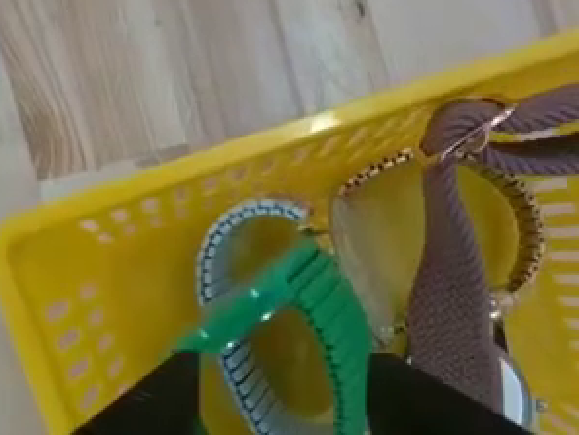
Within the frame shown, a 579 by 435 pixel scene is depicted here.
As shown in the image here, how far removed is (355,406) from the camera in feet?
0.447

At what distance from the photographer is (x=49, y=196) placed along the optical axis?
0.176 meters

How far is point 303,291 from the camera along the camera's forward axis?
5.00 inches

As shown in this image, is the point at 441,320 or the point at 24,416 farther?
the point at 24,416

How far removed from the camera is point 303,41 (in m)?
0.191

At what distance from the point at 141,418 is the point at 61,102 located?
0.125 meters

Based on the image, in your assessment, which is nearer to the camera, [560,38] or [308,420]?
[560,38]

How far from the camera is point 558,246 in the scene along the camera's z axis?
192mm

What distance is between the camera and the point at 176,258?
0.180m

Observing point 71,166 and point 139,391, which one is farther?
point 71,166

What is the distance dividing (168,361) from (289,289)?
0.034m

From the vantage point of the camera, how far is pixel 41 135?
17.5cm

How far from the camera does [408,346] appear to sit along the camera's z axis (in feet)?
0.539

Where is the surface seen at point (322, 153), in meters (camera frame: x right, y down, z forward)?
(0.007, -0.015, 0.150)

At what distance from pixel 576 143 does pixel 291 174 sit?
6.5cm

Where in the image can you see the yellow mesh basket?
[71,227]

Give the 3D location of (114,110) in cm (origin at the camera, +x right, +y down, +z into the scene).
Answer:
(-5.0, -3.0, 18.0)

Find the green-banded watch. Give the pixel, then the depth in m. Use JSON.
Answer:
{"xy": [283, 395], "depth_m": 0.178}
